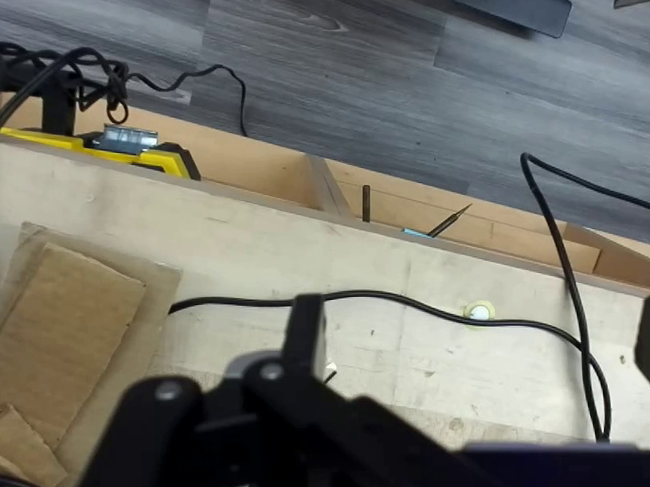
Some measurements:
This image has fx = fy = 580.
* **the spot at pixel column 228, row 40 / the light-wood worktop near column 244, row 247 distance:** 102.4 cm
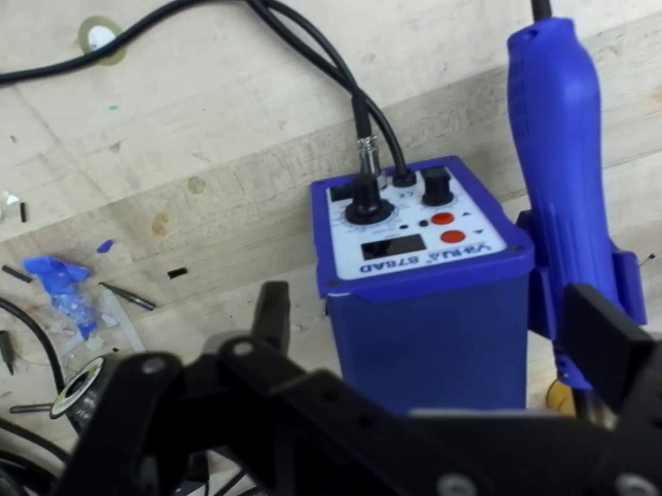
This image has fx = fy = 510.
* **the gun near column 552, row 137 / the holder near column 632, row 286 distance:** 9.1 cm
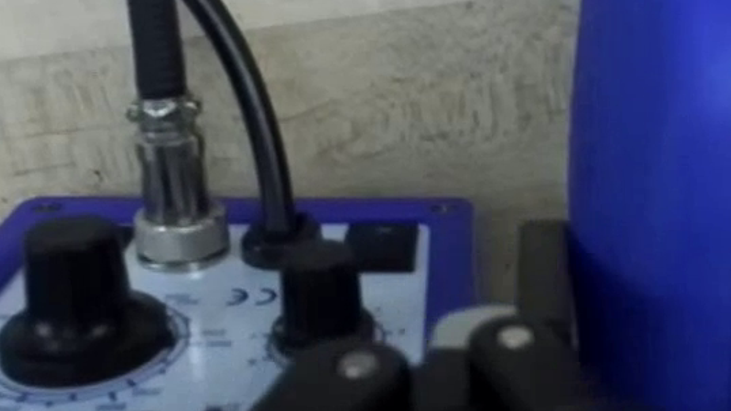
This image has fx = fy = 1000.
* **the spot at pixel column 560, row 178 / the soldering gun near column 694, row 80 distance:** 10.2 cm
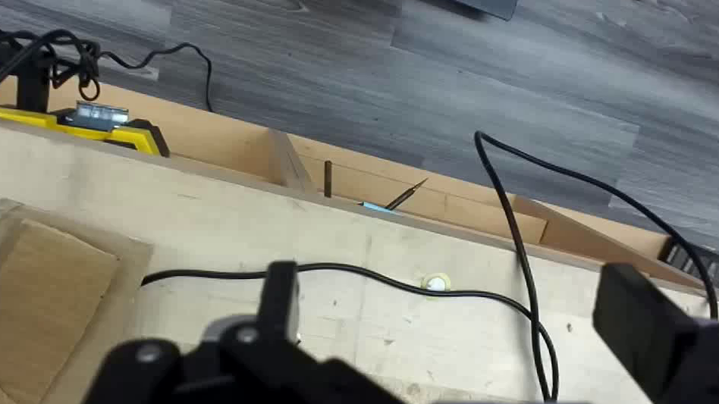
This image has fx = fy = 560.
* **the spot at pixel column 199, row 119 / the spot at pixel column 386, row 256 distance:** 85.6 cm
